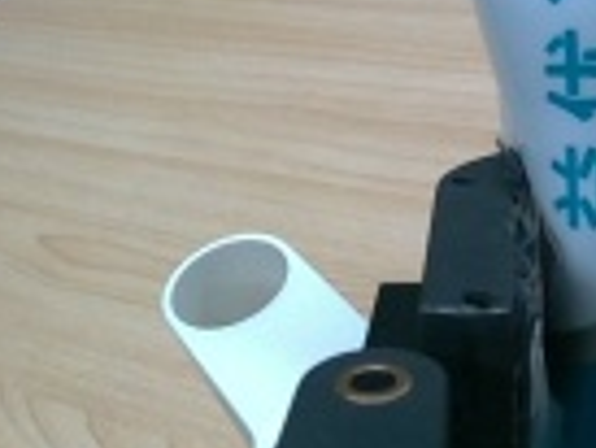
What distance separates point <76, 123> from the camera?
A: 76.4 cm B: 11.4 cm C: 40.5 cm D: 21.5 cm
C
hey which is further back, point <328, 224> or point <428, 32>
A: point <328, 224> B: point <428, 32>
B
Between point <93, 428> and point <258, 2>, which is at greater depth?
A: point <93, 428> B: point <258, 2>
B
